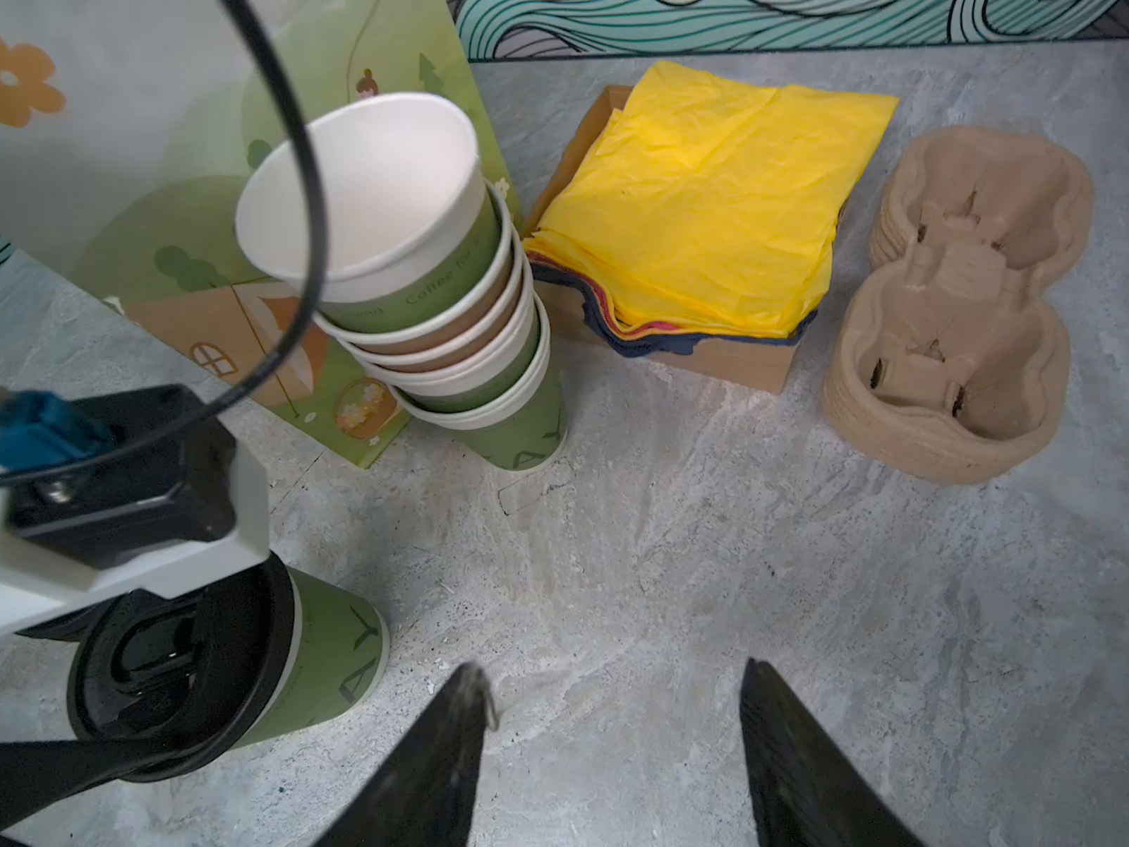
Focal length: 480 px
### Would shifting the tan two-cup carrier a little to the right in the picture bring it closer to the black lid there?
No.

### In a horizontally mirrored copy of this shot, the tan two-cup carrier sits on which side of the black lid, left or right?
Left.

